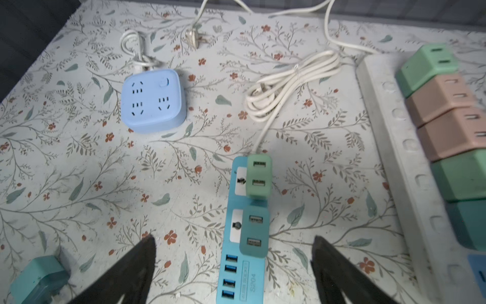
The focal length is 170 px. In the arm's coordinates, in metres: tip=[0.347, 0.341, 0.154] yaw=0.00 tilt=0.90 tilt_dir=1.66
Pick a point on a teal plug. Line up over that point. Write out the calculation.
Teal plug: at (254, 231)
Spot straight below the gripper: (240, 239)
Error right in the image ≈ 0.013 m
Error up in the image ≈ 0.006 m
Image right, in the arm's axes = (cos(yaw), sin(yaw)) = (cos(0.00), sin(0.00)) = (1.000, 0.000)
Image up, in the arm's axes = (-sin(yaw), cos(yaw)) = (0.000, 1.000)
Move = error right × image right + error up × image up = 0.013 × (1.000, 0.000) + 0.006 × (0.000, 1.000) = (0.013, 0.006) m
Target = tip + move = (0.347, 0.341) + (0.013, 0.006) = (0.360, 0.347) m
Distance to move = √(0.013² + 0.006²) = 0.014 m
Lined up before the move (within 0.02 m)? 0.014 < 0.02, so yes
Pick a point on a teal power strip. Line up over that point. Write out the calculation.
Teal power strip: at (244, 273)
Spot straight below the gripper: (240, 239)
Error right in the image ≈ 0.000 m
Error up in the image ≈ -0.033 m
Image right, in the arm's axes = (cos(yaw), sin(yaw)) = (cos(0.00), sin(0.00)) = (1.000, 0.000)
Image up, in the arm's axes = (-sin(yaw), cos(yaw)) = (0.000, 1.000)
Move = error right × image right + error up × image up = 0.000 × (1.000, 0.000) + (-0.033) × (0.000, 1.000) = (0.000, -0.033) m
Target = tip + move = (0.347, 0.341) + (0.000, -0.033) = (0.347, 0.308) m
Distance to move = √(0.000² + (-0.033)²) = 0.033 m
Lined up before the move (within 0.02 m)? 0.033 ≥ 0.02, so no
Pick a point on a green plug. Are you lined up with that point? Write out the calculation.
Green plug: at (259, 175)
Spot straight below the gripper: (240, 239)
Error right in the image ≈ 0.020 m
Error up in the image ≈ 0.055 m
Image right, in the arm's axes = (cos(yaw), sin(yaw)) = (cos(0.00), sin(0.00)) = (1.000, 0.000)
Image up, in the arm's axes = (-sin(yaw), cos(yaw)) = (0.000, 1.000)
Move = error right × image right + error up × image up = 0.020 × (1.000, 0.000) + 0.055 × (0.000, 1.000) = (0.020, 0.055) m
Target = tip + move = (0.347, 0.341) + (0.020, 0.055) = (0.367, 0.396) m
Distance to move = √(0.020² + 0.055²) = 0.059 m
Lined up (within 0.02 m)? 0.059 ≥ 0.02, so no
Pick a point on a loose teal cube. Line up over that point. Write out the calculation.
Loose teal cube: at (39, 279)
Spot straight below the gripper: (240, 239)
Error right in the image ≈ -0.249 m
Error up in the image ≈ -0.042 m
Image right, in the arm's axes = (cos(yaw), sin(yaw)) = (cos(0.00), sin(0.00)) = (1.000, 0.000)
Image up, in the arm's axes = (-sin(yaw), cos(yaw)) = (0.000, 1.000)
Move = error right × image right + error up × image up = -0.249 × (1.000, 0.000) + (-0.042) × (0.000, 1.000) = (-0.249, -0.042) m
Target = tip + move = (0.347, 0.341) + (-0.249, -0.042) = (0.098, 0.299) m
Distance to move = √((-0.249)² + (-0.042)²) = 0.253 m
Lined up before the move (within 0.02 m)? 0.253 ≥ 0.02, so no
